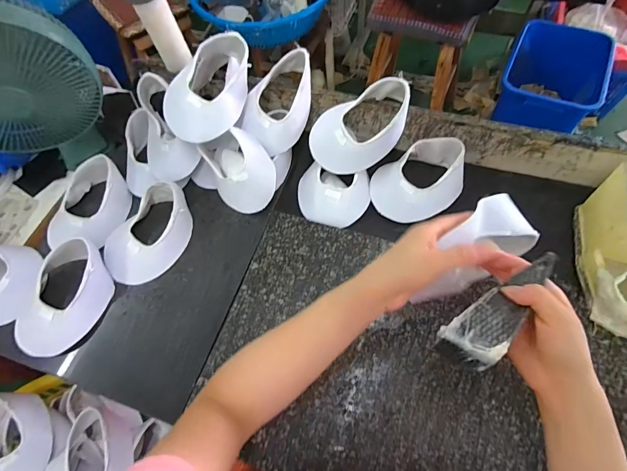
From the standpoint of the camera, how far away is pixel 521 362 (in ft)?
1.12

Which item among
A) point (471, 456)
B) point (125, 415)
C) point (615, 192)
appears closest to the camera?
point (471, 456)

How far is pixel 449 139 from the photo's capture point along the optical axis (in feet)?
1.93

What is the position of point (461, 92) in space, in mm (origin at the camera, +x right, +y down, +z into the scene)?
(688, -664, 1658)

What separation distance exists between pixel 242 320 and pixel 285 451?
6.98 inches

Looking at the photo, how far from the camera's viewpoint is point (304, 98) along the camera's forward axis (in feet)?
1.92

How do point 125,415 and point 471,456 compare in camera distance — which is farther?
point 125,415

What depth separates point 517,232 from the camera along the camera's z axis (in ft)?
1.32

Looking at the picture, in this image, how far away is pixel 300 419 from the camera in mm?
450

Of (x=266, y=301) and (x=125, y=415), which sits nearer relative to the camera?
(x=266, y=301)

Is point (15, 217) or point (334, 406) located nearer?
point (334, 406)

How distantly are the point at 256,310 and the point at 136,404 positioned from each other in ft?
0.65

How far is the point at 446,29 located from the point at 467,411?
3.737 ft

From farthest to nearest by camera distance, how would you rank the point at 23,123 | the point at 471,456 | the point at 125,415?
the point at 125,415 → the point at 23,123 → the point at 471,456

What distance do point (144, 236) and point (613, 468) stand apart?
0.64 meters

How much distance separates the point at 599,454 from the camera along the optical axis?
29.9 cm

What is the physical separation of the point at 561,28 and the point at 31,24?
1.59 meters

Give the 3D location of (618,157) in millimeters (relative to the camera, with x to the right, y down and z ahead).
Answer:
(451, -116, 529)

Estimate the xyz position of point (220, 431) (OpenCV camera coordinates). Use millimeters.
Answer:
(-83, 174, 317)

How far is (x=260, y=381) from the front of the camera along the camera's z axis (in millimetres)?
357

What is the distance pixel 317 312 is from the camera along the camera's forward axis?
352 millimetres

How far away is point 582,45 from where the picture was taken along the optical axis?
4.109 feet

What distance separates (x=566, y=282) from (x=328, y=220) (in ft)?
1.20
